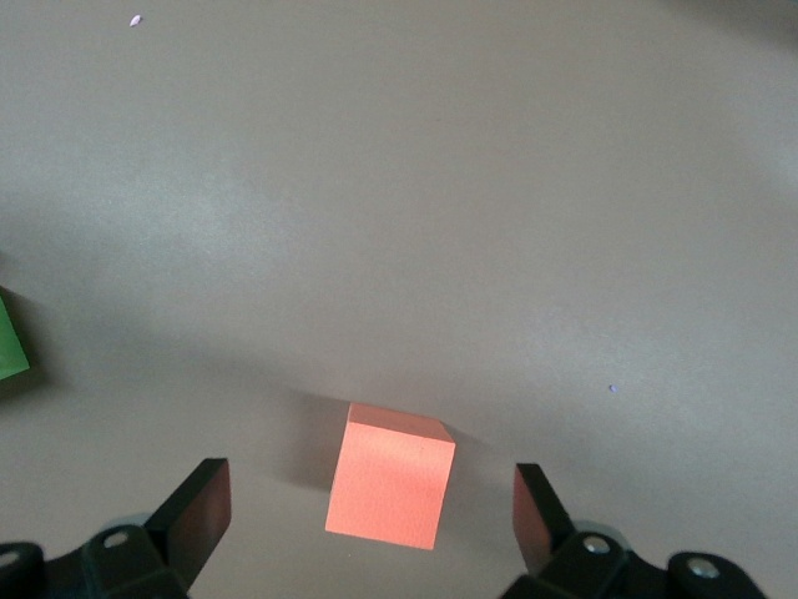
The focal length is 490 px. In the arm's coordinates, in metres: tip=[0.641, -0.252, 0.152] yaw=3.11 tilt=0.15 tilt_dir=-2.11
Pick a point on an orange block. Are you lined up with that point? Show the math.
Orange block: at (397, 454)
Where the gripper would land: (371, 429)
Error right in the picture: about 0.013 m
Error up in the picture: about -0.015 m
Picture right, in the arm's axes = (cos(yaw), sin(yaw)) = (cos(3.11), sin(3.11)) = (-1.000, 0.032)
Picture up, in the arm's axes = (-sin(yaw), cos(yaw)) = (-0.032, -1.000)
Move = error right * picture right + error up * picture up = 0.013 * (-1.000, 0.032) + (-0.015) * (-0.032, -1.000) = (-0.013, 0.015) m
Target = tip + move = (0.641, -0.252) + (-0.013, 0.015) = (0.628, -0.237) m
Distance to move = sqrt((-0.013)^2 + 0.015^2) = 0.01985 m
Lined up (within 0.02 m)? 0.01985 < 0.02, so yes
